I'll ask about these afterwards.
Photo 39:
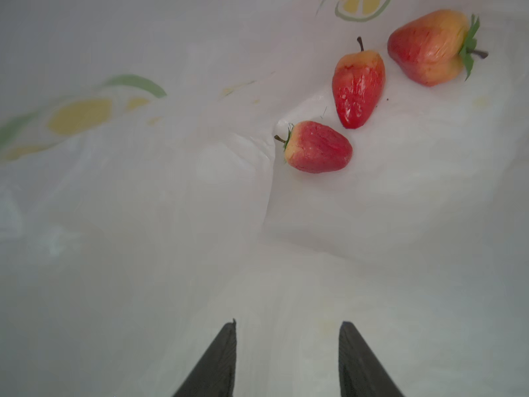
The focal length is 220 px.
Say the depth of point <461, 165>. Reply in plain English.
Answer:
From the viewpoint of this photo, point <461, 165> is 20 cm away.
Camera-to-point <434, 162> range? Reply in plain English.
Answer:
The distance from the camera to point <434, 162> is 21 cm.
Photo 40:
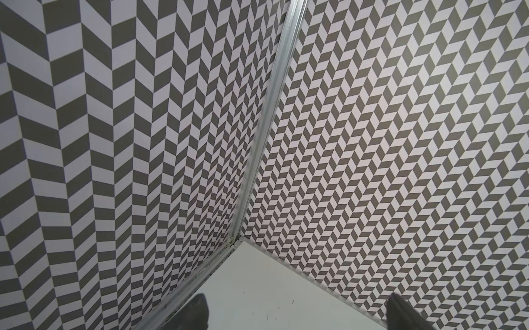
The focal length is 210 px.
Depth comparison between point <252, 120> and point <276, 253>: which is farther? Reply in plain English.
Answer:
Of point <252, 120> and point <276, 253>, the camera is farther from point <276, 253>.
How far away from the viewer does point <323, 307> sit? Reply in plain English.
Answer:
The camera sees point <323, 307> at a depth of 59 cm.
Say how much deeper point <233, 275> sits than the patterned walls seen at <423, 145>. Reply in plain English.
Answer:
The front-to-back separation from the patterned walls seen at <423, 145> back to point <233, 275> is 15 cm.
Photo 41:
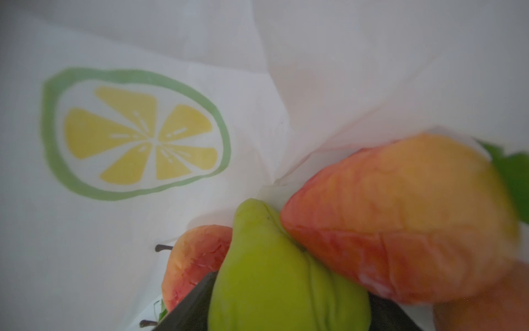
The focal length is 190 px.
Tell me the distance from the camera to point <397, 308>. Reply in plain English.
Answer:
Along the camera's viewing axis, point <397, 308> is 7 cm out.
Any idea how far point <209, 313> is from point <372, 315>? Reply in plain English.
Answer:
The vector from point <209, 313> to point <372, 315> has a length of 6 cm.
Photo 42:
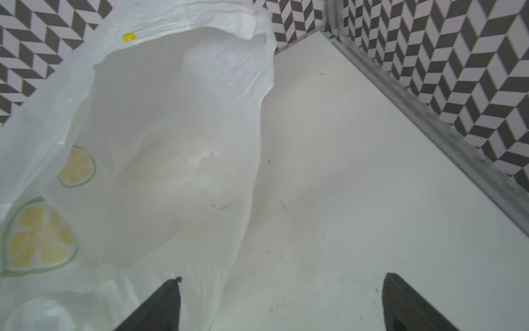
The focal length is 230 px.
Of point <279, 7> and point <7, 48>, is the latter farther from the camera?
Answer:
nope
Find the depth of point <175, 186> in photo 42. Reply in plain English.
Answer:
Measured from the camera, point <175, 186> in photo 42 is 38 cm away.
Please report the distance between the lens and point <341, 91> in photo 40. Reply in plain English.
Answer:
The image puts point <341, 91> in photo 40 at a depth of 49 cm.
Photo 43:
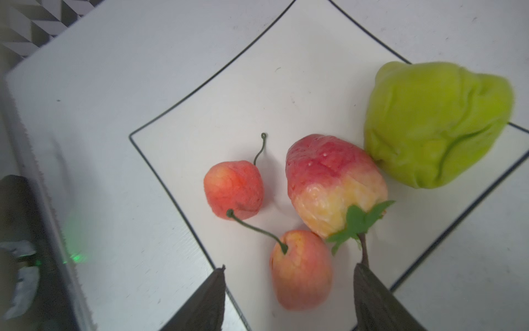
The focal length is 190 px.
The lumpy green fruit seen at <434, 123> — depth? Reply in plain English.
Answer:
The distance from the camera to the lumpy green fruit seen at <434, 123> is 10 cm.
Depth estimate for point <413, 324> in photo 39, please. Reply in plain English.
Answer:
Point <413, 324> in photo 39 appears at a camera distance of 18 cm.
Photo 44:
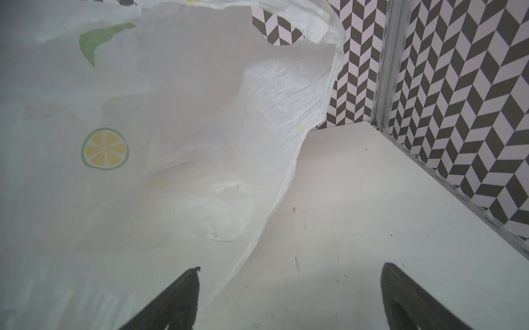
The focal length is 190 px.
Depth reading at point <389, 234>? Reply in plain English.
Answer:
Judging by eye, point <389, 234> is 22 cm from the camera.
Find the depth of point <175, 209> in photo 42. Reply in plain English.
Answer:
The range from the camera to point <175, 209> in photo 42 is 36 cm.
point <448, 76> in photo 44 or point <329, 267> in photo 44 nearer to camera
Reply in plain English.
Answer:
Looking at point <448, 76> in photo 44 and point <329, 267> in photo 44, what sits nearer the lens is point <329, 267> in photo 44.
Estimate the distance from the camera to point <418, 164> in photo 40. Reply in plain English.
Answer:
The range from the camera to point <418, 164> in photo 40 is 45 cm.
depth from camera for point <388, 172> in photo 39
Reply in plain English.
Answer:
From the lens, point <388, 172> in photo 39 is about 22 cm away.
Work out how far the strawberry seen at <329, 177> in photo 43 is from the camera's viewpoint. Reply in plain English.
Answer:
The image puts the strawberry seen at <329, 177> in photo 43 at a depth of 11 cm.
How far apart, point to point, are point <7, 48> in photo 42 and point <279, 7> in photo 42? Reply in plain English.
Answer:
The distance of point <7, 48> in photo 42 from point <279, 7> in photo 42 is about 46 cm.
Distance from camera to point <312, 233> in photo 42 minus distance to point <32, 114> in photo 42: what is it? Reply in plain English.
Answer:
The distance from the camera to point <312, 233> in photo 42 minus the distance to point <32, 114> in photo 42 comes out to 13 cm.
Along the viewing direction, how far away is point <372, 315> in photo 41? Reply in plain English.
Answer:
Measured from the camera, point <372, 315> in photo 41 is 7 cm away.
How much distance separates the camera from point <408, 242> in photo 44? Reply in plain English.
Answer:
The estimated depth of point <408, 242> in photo 44 from the camera is 21 cm.
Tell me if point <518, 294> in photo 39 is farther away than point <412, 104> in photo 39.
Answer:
nope
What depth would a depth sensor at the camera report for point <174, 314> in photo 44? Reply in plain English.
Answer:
The z-distance from the camera to point <174, 314> in photo 44 is 7 cm.
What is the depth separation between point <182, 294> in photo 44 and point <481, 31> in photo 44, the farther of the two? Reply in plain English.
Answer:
Subtracting the depth of point <182, 294> in photo 44 from that of point <481, 31> in photo 44 gives 16 cm.
